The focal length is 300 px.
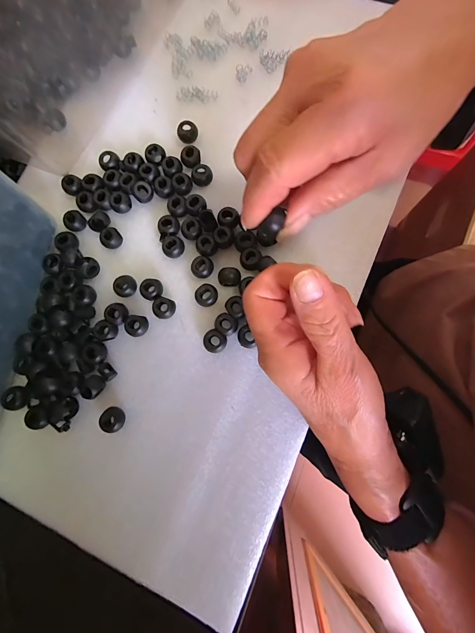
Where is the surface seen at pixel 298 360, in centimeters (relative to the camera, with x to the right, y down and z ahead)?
(3.4, 2.4, 16.7)

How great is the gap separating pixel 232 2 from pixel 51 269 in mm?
336

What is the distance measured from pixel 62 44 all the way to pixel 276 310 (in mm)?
365

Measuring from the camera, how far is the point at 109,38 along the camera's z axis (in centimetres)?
29.5

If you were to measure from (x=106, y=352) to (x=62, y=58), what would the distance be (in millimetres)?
305

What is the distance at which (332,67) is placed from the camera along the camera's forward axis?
11.3 cm

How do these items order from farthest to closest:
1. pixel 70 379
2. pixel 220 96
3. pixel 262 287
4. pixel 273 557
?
pixel 273 557 → pixel 220 96 → pixel 70 379 → pixel 262 287

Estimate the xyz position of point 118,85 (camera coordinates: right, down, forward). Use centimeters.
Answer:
(-12.3, -24.1, 29.5)

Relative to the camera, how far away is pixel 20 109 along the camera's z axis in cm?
29.3

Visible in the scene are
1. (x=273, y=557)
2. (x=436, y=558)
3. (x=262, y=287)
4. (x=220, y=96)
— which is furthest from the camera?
(x=273, y=557)

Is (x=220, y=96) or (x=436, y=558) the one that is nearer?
(x=436, y=558)

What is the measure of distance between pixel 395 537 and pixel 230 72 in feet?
1.368

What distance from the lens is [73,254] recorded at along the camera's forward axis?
271 mm

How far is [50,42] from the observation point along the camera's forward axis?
0.962 feet

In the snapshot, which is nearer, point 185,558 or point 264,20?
point 185,558

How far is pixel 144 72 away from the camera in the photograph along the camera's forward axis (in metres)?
0.294

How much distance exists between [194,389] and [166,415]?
33mm

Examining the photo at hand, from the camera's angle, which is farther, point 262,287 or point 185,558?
point 185,558

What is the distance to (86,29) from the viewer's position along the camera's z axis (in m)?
0.296

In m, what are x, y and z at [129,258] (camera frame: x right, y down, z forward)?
(-0.100, -0.055, 0.273)

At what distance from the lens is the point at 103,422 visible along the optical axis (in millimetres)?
255

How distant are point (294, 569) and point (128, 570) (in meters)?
0.784

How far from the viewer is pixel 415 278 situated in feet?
1.331
